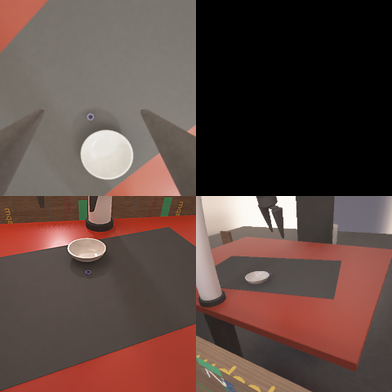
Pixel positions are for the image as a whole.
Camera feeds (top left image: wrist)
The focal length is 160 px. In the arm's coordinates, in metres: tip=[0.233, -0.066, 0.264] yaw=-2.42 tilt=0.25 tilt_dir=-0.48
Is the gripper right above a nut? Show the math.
Nut: pixel (89, 118)
Spot straight below the gripper: (100, 92)
Error right in the picture ≈ -0.021 m
Error up in the picture ≈ -0.052 m
Picture right, in the arm's axes = (cos(yaw), sin(yaw)) = (cos(-2.42), sin(-2.42)) = (-0.751, -0.661)
Picture up, in the arm's axes = (-sin(yaw), cos(yaw)) = (0.661, -0.751)
Move = error right × picture right + error up × picture up = -0.021 × (-0.751, -0.661) + (-0.052) × (0.661, -0.751) = (-0.019, 0.053) m
Goal = tip + move = (0.233, -0.066) + (-0.019, 0.053) = (0.214, -0.013) m
Distance to move = √((-0.019)² + 0.053²) = 0.056 m
Lined up (within 0.02 m)? 0.056 ≥ 0.02, so no
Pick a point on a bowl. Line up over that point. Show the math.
Bowl: pixel (106, 154)
Spot straight below the gripper: (100, 92)
Error right in the picture ≈ 0.014 m
Error up in the picture ≈ -0.127 m
Picture right, in the arm's axes = (cos(yaw), sin(yaw)) = (cos(-2.42), sin(-2.42)) = (-0.751, -0.661)
Picture up, in the arm's axes = (-sin(yaw), cos(yaw)) = (0.661, -0.751)
Move = error right × picture right + error up × picture up = 0.014 × (-0.751, -0.661) + (-0.127) × (0.661, -0.751) = (-0.094, 0.086) m
Goal = tip + move = (0.233, -0.066) + (-0.094, 0.086) = (0.139, 0.020) m
Distance to move = √((-0.094)² + 0.086²) = 0.127 m
Already lined up (within 0.02 m)? 0.127 ≥ 0.02, so no
